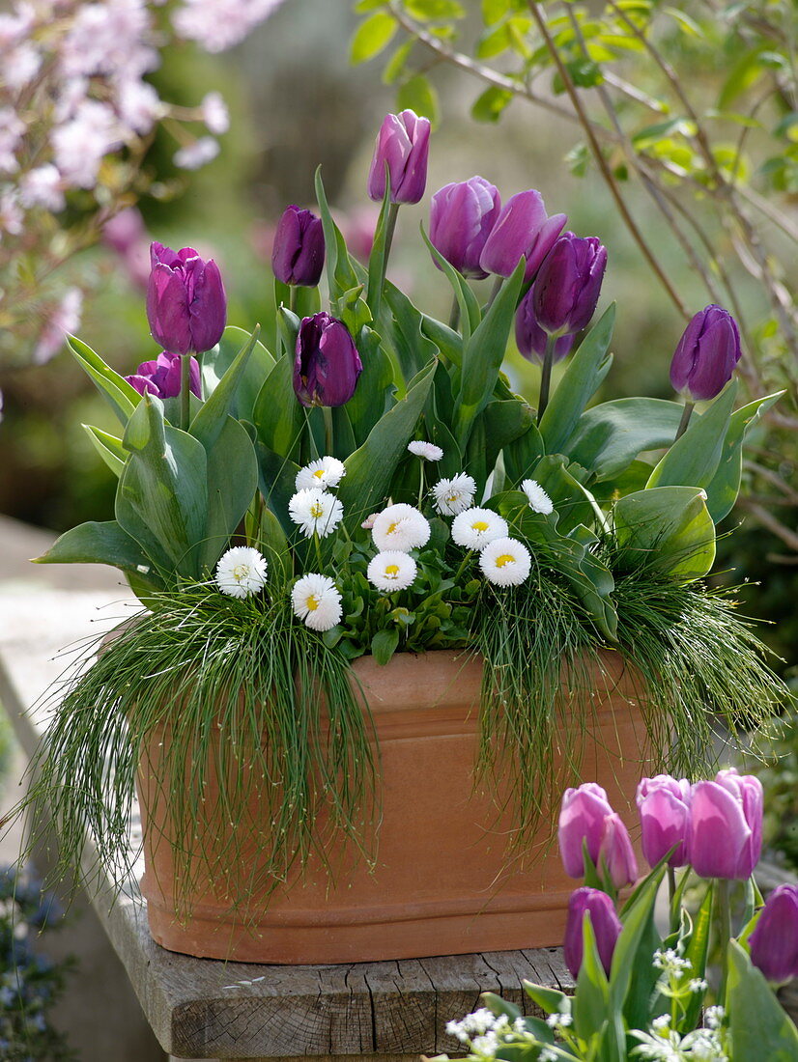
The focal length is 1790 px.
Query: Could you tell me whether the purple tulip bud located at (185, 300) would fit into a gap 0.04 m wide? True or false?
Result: false
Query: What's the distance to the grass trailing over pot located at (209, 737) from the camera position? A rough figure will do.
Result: 1.3 m
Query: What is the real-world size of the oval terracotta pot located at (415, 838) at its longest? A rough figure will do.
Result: 0.4 m
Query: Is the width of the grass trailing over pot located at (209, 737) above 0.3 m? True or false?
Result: false
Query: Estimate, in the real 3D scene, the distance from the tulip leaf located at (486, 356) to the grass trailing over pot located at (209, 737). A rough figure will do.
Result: 0.4 m
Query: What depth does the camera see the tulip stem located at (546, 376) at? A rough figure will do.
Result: 1.4 m
